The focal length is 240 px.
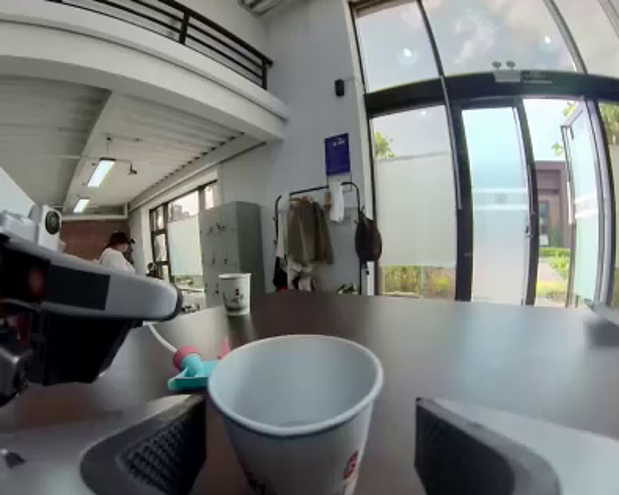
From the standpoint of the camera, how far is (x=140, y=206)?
17.431 feet

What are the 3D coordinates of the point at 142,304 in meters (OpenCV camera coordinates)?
(-0.092, 0.028, 0.110)

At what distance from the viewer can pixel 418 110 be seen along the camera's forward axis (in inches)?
95.19

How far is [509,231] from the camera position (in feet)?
6.466

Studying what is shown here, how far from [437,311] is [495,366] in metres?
0.244

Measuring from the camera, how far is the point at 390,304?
534 millimetres

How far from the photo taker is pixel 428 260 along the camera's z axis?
2436mm

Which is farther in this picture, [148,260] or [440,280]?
[148,260]

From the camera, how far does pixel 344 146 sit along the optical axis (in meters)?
2.560

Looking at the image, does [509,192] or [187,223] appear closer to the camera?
[509,192]

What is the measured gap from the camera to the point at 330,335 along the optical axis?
35.7cm

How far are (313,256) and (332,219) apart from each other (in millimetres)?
434

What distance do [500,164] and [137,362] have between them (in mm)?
2955

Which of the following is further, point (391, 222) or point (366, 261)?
point (391, 222)

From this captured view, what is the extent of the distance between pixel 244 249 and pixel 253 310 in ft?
8.627

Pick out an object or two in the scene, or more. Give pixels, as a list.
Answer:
- cup (296, 428)

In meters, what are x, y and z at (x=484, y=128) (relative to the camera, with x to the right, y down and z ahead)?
(1.791, -1.295, 2.057)

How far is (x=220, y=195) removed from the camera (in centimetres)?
373.4
